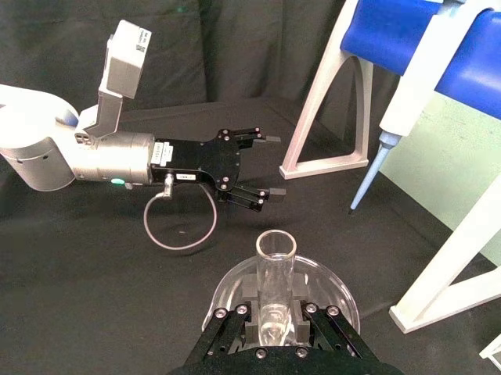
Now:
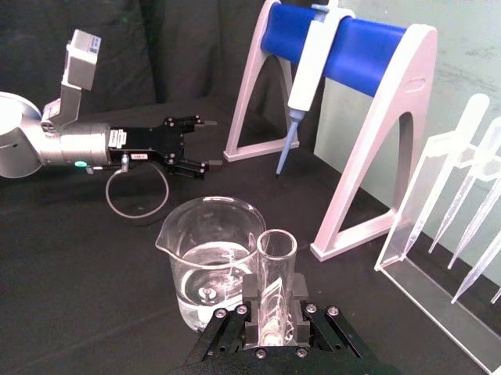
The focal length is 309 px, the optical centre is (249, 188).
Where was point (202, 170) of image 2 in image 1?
[261, 201]
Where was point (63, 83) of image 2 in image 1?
[101, 89]
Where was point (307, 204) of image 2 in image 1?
[381, 244]
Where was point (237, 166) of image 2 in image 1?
[295, 185]
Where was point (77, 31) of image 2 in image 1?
[121, 24]
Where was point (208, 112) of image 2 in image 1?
[263, 117]
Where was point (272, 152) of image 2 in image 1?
[335, 171]
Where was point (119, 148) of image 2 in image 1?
[163, 165]
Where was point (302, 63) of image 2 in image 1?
[409, 73]
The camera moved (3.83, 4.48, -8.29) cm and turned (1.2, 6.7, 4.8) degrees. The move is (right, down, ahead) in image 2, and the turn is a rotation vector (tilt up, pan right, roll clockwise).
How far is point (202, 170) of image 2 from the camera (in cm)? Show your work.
Match in image 1: (261, 201)
Lens distortion: small
With the camera's turn undone = (261, 201) rotated by (-1.2, -6.7, -4.8) degrees = (226, 208)
Shift in y = 208 − 170 = 38 px
Pixels from centre = 208 − 188 = 20 px
Depth = (focal length × move down − pixels from centre × move ahead) / shift = (309 × 4.48 − 20 × (-8.29)) / 38 = (1384.32 − (-165.8)) / 38 = 1550.12 / 38 = 40.8 cm
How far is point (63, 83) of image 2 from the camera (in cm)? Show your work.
Match in image 1: (101, 89)
Lens distortion: small
With the camera's turn undone = (101, 89) rotated by (-1.2, -6.7, -4.8) degrees = (47, 105)
Shift in y = 105 − 83 = 22 px
Pixels from centre = 105 − 188 = -83 px
Depth = (focal length × move down − pixels from centre × move ahead) / shift = (309 × 4.48 − (-83) × (-8.29)) / 22 = (1384.32 − 688.07) / 22 = 696.25 / 22 = 31.6 cm
